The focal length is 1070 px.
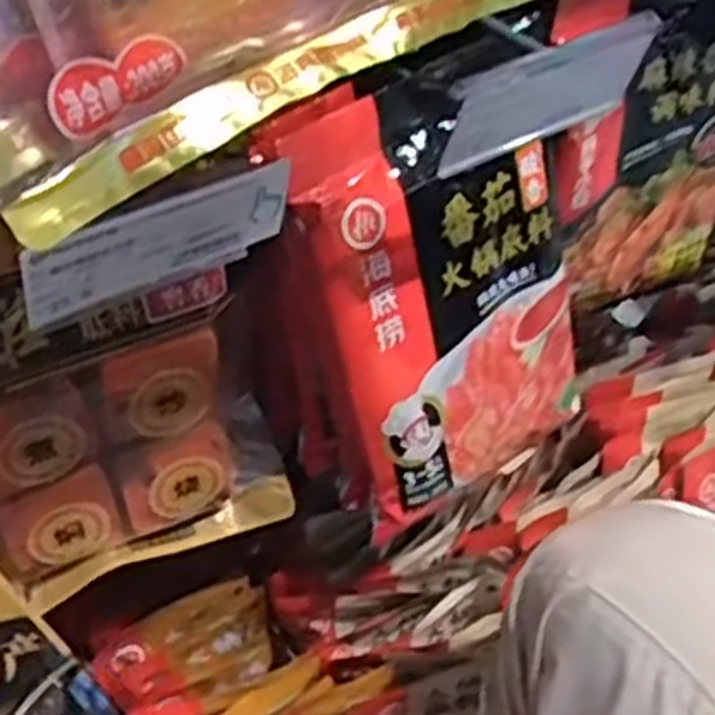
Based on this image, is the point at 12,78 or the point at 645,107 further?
the point at 645,107

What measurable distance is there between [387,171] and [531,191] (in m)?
0.09

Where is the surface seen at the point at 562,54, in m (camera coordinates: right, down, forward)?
(0.079, -0.116, 0.416)

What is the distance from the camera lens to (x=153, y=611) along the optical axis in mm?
677

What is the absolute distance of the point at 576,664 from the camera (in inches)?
18.17

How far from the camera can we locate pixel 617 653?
450mm

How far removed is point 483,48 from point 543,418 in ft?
0.77

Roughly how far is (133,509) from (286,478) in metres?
0.10

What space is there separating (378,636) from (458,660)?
6.0 centimetres

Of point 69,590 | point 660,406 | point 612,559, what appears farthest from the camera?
point 660,406

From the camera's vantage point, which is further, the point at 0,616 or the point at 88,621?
the point at 88,621

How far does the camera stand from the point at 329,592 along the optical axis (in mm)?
675

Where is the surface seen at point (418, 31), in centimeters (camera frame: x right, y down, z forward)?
(1.9, -10.1, 33.6)

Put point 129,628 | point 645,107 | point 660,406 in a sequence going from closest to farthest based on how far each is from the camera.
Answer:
point 645,107, point 129,628, point 660,406

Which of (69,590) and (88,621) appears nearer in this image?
(69,590)

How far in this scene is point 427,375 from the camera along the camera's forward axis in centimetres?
53.3

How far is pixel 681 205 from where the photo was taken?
67.6 centimetres

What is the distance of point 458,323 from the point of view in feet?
1.75

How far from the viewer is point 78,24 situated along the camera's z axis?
275 millimetres

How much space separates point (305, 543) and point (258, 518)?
12.4cm

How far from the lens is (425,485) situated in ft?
1.84

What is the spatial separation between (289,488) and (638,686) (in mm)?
235

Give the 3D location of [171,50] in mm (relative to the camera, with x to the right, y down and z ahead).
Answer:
(-49, -80, 282)
